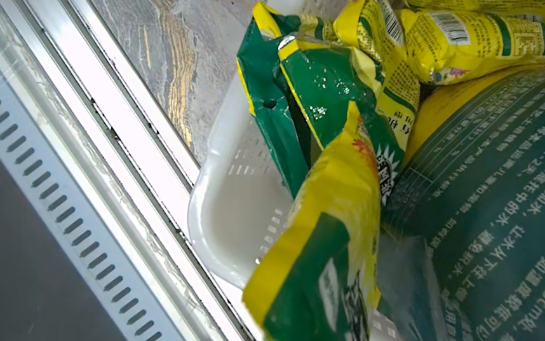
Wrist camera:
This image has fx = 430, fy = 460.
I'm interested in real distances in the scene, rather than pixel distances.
Operator: Measure the straight-line distance from point 226,261 to point 158,109. Round it.
Robot: 16 cm
Operator: Does the gap between the lens and point 158,109 exceed 20 cm? Return a boolean.
Robot: true
Operator: is point 226,261 behind point 79,300 depth-wise
Return a boolean.
Robot: false
